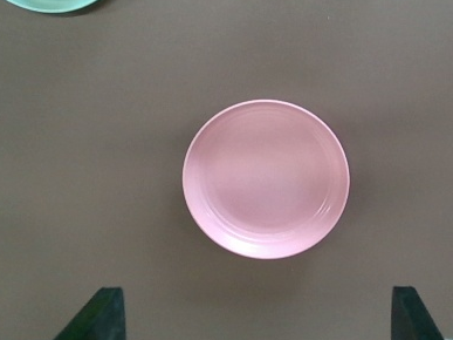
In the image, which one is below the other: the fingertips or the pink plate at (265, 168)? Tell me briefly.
The fingertips appear below the pink plate at (265, 168) in the image.

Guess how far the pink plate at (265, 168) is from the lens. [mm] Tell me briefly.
Estimated at 557 mm.

